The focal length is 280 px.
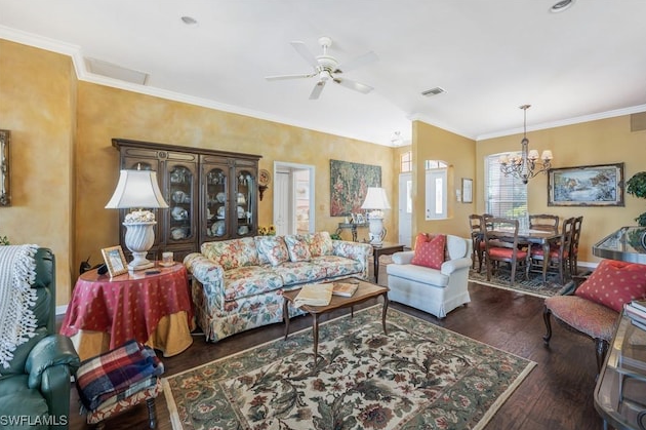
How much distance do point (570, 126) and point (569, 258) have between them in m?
2.81

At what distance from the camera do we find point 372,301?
3666mm

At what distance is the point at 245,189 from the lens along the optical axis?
4.69m

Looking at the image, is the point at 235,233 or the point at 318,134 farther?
the point at 318,134

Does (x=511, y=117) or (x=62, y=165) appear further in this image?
(x=511, y=117)

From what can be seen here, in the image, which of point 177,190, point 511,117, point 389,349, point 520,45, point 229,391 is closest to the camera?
point 229,391

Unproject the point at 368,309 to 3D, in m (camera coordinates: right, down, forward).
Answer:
(0.56, 1.14, 3.37)

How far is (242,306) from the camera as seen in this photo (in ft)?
9.02

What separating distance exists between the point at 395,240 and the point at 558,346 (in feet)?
17.7

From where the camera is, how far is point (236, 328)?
2.72m

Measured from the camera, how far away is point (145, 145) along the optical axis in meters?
3.67

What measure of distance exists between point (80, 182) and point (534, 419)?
5144mm

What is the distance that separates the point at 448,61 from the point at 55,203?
4773 mm

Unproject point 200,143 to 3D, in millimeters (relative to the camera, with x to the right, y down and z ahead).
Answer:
(-2000, -1176, 4556)

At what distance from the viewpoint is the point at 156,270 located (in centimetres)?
243

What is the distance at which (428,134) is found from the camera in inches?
217

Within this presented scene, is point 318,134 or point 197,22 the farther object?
point 318,134

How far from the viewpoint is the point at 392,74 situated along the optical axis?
3.65m

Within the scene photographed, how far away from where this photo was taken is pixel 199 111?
4543mm

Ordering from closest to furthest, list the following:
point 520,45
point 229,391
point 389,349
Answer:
point 229,391 → point 389,349 → point 520,45

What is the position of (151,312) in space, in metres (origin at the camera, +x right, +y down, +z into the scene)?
(-1.37, 0.77, 2.23)

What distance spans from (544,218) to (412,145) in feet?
9.91

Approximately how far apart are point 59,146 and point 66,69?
87 cm
